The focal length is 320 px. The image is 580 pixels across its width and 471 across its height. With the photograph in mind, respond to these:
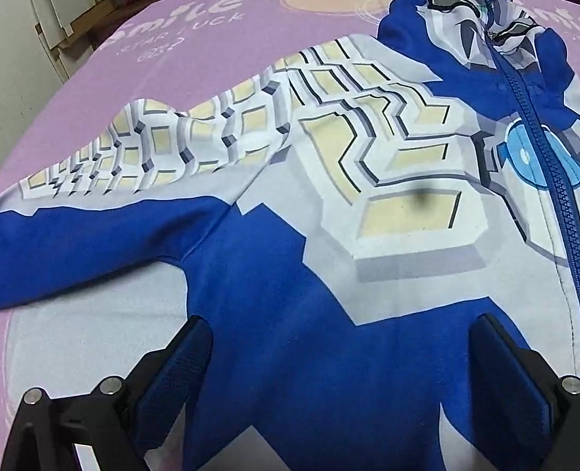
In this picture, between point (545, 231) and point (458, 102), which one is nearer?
point (545, 231)

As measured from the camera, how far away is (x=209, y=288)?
0.396 feet

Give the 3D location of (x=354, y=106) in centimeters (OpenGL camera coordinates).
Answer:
(3.3, 7.0, -16.2)

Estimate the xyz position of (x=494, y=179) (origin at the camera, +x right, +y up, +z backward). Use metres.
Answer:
(0.097, 0.027, -0.131)

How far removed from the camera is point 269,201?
0.443ft

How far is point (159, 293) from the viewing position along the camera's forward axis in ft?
0.459

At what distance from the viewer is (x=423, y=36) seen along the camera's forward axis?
0.656ft

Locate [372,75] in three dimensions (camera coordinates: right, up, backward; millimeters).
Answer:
(50, 102, -182)

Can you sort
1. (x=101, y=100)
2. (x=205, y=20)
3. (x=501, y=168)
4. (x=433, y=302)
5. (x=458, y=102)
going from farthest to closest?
(x=205, y=20) > (x=101, y=100) > (x=458, y=102) > (x=501, y=168) > (x=433, y=302)

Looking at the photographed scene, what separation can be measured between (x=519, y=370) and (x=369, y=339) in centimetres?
5.2

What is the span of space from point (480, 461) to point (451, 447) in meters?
0.013

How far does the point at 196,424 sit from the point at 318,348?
0.052 meters

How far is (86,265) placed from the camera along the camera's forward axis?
14.1 cm

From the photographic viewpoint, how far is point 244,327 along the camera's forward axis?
109mm

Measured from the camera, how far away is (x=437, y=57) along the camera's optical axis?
18.4cm

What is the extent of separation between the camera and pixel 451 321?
105mm

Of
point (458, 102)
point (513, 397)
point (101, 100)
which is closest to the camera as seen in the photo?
point (513, 397)

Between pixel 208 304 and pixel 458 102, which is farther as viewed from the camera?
pixel 458 102

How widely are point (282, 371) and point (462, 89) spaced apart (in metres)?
0.183

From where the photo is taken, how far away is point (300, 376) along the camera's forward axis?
0.319 feet

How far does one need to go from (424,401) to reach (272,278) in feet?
0.226

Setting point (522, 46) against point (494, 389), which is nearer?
point (494, 389)

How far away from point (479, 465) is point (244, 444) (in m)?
0.081
